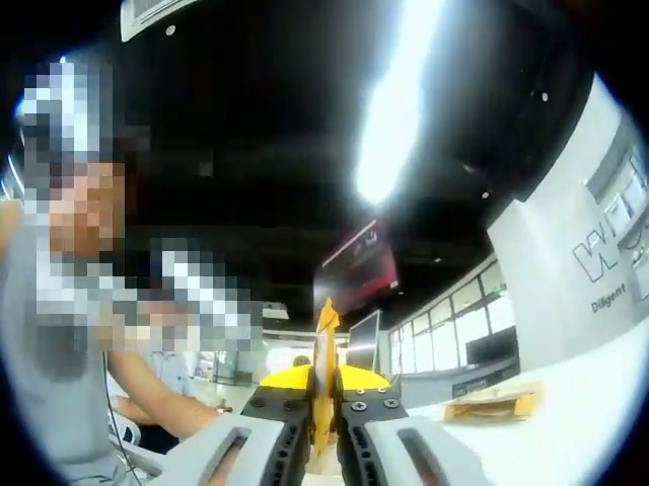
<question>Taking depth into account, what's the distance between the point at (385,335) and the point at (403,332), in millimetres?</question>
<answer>Somewhere around 494 mm.</answer>
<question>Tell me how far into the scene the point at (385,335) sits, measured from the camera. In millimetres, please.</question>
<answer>Roughly 5406 mm.</answer>
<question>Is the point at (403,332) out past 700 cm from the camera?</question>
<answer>No.</answer>
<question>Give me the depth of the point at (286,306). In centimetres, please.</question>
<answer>The camera is 432.6 cm from the point at (286,306).</answer>
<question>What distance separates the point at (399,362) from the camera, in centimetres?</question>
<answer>The depth is 484.3 cm.</answer>
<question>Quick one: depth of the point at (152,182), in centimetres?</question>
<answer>187.8 cm from the camera.</answer>
